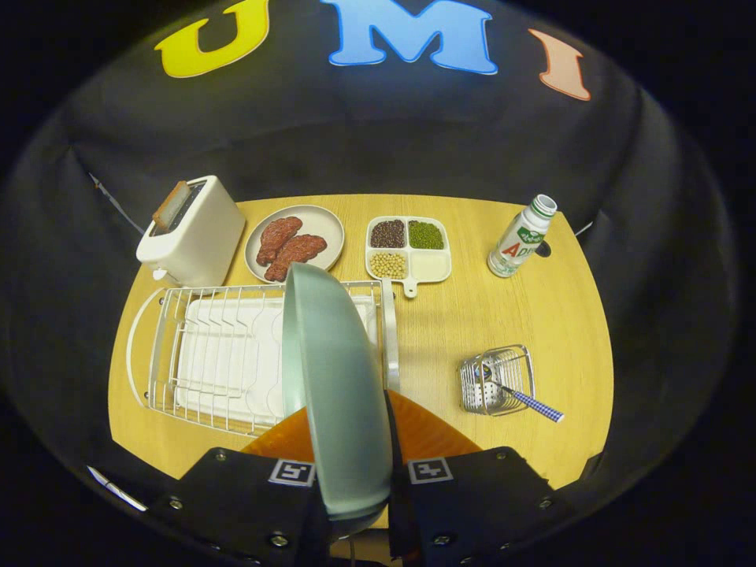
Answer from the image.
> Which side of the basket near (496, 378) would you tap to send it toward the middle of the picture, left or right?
right
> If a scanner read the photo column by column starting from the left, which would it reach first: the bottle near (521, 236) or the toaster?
the toaster
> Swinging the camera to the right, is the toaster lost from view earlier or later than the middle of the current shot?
earlier
